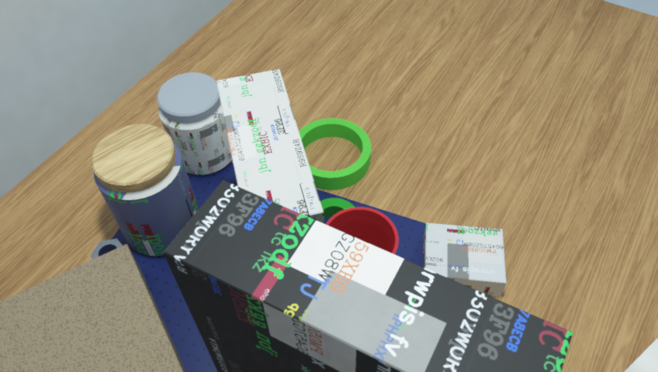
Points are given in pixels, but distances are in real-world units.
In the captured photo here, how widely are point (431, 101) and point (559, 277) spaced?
28.6 centimetres

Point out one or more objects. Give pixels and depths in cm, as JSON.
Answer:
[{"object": "box", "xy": [466, 256], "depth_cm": 61.6}, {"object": "jar", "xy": [144, 186], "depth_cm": 56.6}]

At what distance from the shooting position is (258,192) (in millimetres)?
460

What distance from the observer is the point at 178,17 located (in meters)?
1.122

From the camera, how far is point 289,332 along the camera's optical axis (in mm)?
322

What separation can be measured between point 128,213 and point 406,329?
37.8cm

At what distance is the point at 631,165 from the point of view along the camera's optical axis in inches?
28.51

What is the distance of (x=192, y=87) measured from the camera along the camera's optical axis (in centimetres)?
67.0

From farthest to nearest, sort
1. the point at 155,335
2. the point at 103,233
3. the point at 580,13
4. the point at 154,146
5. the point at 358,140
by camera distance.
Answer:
the point at 580,13 → the point at 358,140 → the point at 103,233 → the point at 154,146 → the point at 155,335

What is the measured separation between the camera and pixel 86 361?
1.748 feet

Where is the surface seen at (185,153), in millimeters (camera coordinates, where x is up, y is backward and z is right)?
(38, -691, -166)

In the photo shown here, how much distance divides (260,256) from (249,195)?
0.042 m

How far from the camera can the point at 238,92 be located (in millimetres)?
528

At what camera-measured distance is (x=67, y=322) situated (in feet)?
1.824

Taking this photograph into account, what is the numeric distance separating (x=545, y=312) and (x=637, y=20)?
528 mm

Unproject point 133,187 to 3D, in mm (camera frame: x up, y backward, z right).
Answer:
(-1, -561, -183)

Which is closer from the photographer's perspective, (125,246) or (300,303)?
(300,303)

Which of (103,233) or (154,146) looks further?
(103,233)
